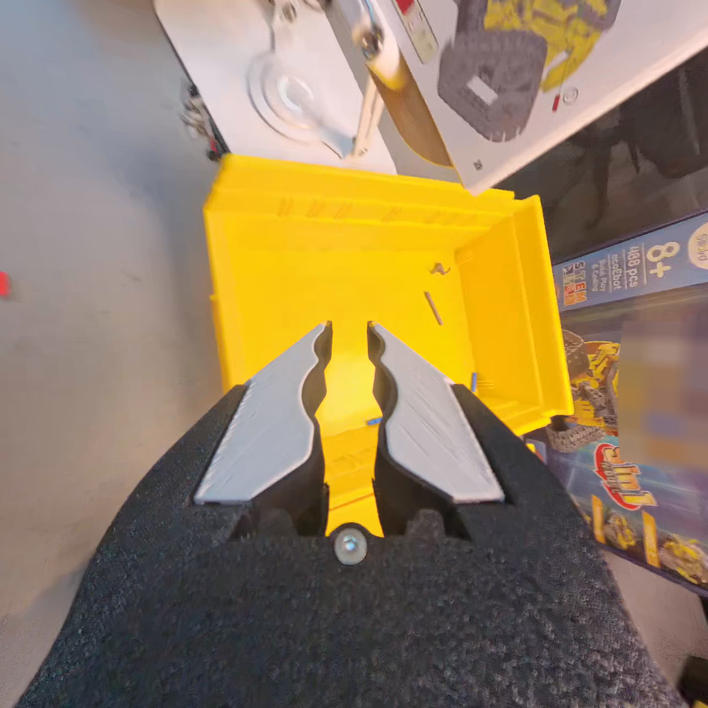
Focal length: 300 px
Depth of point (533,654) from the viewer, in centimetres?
~4 cm.
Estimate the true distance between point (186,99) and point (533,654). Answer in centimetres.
~38 cm.
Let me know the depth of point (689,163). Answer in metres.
~1.31 m.
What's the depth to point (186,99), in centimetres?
~26 cm.
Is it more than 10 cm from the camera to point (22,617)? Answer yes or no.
Yes.
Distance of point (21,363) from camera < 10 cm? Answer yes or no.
No.
